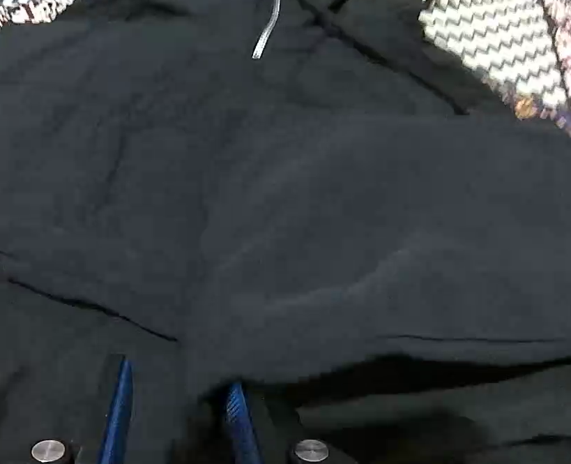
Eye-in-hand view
1. Range to pixel (155, 193)?
225 millimeters
2. Range to pixel (64, 249)?
201 millimeters
3. Range to pixel (354, 442)?
151 millimeters
4. Range to pixel (266, 384)?
102 millimeters
5. Range to pixel (422, 414)?
152 millimeters
